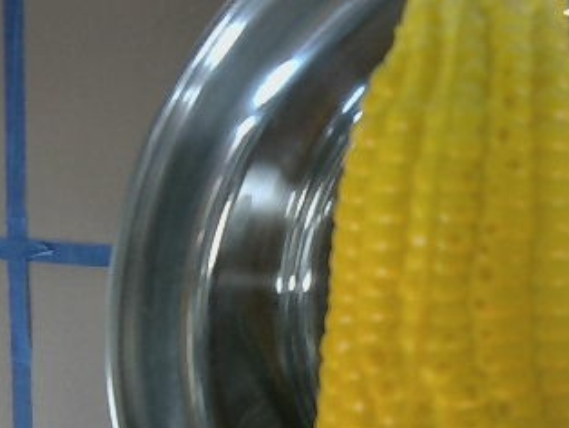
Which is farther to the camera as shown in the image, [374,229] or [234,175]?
[234,175]

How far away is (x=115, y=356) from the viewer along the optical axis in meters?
0.215

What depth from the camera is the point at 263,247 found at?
0.241 m

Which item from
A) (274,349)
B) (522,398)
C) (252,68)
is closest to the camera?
(522,398)

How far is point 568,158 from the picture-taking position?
0.113m

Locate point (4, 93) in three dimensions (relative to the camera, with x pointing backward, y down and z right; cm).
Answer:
(-38.2, -5.1, -11.9)

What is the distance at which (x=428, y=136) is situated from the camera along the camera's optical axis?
4.51 inches

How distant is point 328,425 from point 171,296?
0.351 ft

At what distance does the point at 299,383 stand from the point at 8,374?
0.624ft

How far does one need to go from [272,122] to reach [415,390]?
4.99 inches

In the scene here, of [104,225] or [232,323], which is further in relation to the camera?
[104,225]

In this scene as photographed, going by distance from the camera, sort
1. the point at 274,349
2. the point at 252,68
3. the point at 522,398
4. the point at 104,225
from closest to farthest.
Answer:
the point at 522,398
the point at 252,68
the point at 274,349
the point at 104,225

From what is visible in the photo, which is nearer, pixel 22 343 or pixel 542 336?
pixel 542 336

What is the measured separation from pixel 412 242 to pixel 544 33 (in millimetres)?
35

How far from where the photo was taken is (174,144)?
21.3 cm

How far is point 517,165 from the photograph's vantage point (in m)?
0.112

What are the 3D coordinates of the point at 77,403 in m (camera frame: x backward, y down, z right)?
(-0.379, 0.084, -0.091)

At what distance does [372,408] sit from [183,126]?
0.386 feet

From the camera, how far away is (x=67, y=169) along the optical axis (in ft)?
1.227

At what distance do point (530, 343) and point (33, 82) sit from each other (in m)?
0.309

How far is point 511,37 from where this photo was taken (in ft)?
0.379

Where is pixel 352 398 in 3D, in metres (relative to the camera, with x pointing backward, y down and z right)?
(-0.114, 0.025, 0.009)

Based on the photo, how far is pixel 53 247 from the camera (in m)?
0.378
